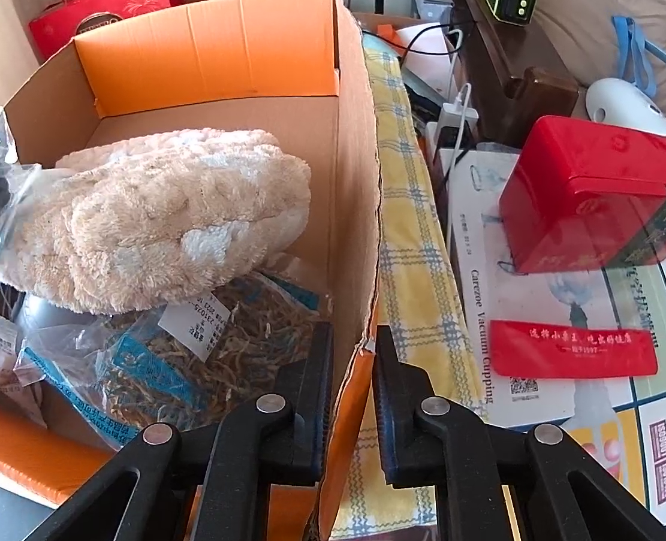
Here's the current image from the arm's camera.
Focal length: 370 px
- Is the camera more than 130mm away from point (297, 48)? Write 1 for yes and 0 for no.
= 1
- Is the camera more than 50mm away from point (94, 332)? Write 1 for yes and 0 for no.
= 1
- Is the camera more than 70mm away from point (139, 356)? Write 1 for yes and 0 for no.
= 1
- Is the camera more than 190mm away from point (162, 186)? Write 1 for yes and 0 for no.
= 0
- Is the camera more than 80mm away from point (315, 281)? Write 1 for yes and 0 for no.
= 1
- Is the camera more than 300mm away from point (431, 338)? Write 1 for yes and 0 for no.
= 0
